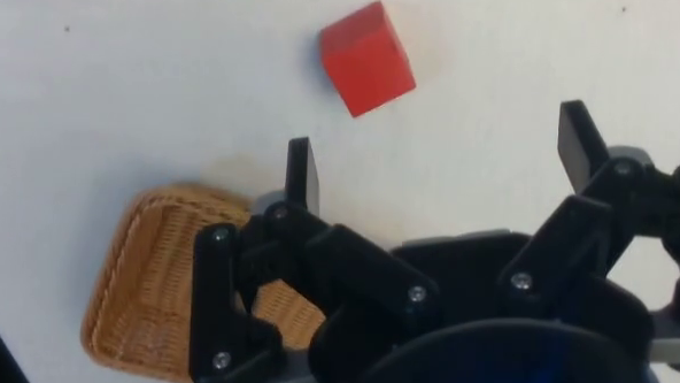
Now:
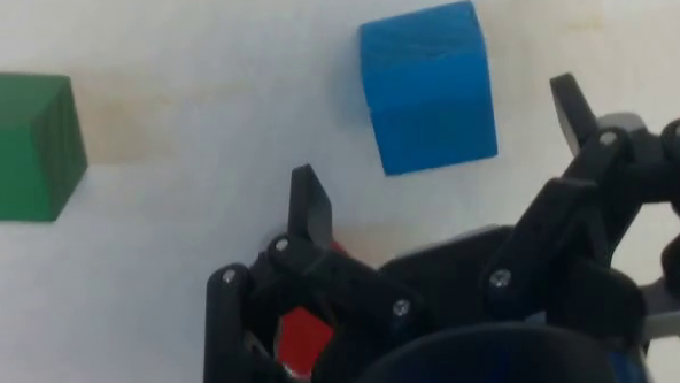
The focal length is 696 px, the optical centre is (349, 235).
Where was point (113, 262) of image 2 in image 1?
[208, 15]
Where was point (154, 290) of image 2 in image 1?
[234, 47]
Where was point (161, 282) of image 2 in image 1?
[242, 40]
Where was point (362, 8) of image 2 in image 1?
out of view
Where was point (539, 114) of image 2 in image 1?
out of view
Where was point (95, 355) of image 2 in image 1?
[169, 107]
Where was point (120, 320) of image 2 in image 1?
[199, 73]
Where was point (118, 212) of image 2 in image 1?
out of view
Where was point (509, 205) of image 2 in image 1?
[522, 4]
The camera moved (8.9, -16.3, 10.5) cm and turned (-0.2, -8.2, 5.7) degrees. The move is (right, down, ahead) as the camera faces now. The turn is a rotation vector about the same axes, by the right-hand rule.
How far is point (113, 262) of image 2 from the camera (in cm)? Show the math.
Match in image 1: (208, 15)
Lens distortion: small
Without the rotation = (208, 15) rotated by (0.2, 8.2, -5.7) degrees = (288, 27)
Disparity in y = 27 - 262 = -235 px
Pixels from centre = 27 - 235 = -208 px
Depth = (focal length · move down - pixels from centre · move ahead) / disparity = (696 · (-16.3) - (-208) · 10.5) / (-235) = (-11344.8 - (-2184)) / (-235) = -9160.8 / (-235) = 39.0 cm
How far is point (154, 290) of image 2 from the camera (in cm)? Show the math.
Match in image 1: (234, 47)
Lens distortion: small
Without the rotation = (234, 47) rotated by (0.2, 8.2, -5.7) degrees = (317, 55)
Disparity in y = 55 - 290 = -235 px
Pixels from centre = 55 - 235 = -180 px
Depth = (focal length · move down - pixels from centre · move ahead) / disparity = (696 · (-16.3) - (-180) · 10.5) / (-235) = (-11344.8 - (-1890)) / (-235) = -9454.8 / (-235) = 40.2 cm
